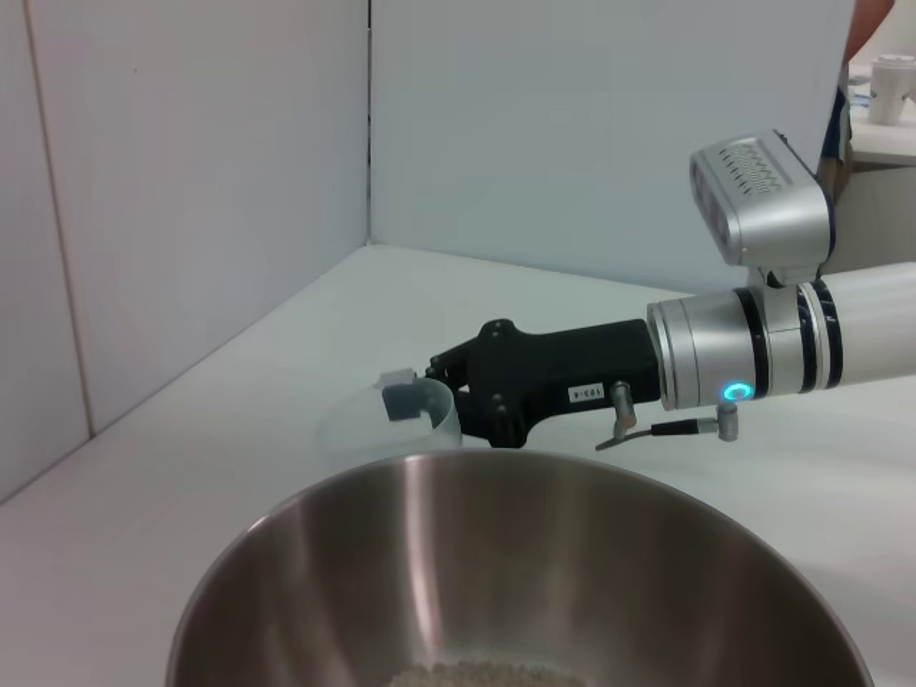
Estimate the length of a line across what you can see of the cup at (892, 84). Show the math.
True span ≈ 13.0 cm
Opposite edges: (889, 125), (895, 55)
Span in pixels = sqrt((895 - 889)^2 + (125 - 55)^2) = 70 px
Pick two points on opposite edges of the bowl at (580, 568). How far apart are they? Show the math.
True span ≈ 21.0 cm
Opposite edges: (212, 568), (792, 568)
Span in pixels = 792 - 212 = 580 px
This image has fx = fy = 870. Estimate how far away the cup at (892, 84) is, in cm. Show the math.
Distance = focal length * true span / span in pixels = 870 * 13.0 / 70 = 161.6 cm
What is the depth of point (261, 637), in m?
0.32
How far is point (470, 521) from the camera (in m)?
0.38
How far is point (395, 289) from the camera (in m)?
0.76
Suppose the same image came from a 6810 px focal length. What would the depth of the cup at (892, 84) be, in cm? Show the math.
Distance = focal length * true span / span in pixels = 6810 * 13.0 / 70 = 1264.7 cm
